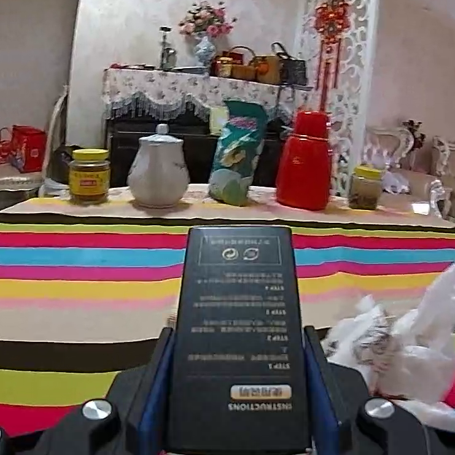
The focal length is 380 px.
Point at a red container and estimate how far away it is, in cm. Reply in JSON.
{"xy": [300, 183], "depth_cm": 88.7}
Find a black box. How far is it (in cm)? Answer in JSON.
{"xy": [239, 408], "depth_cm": 9.3}
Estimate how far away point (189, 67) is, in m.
2.35
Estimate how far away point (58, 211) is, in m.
0.67
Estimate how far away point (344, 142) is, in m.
2.54
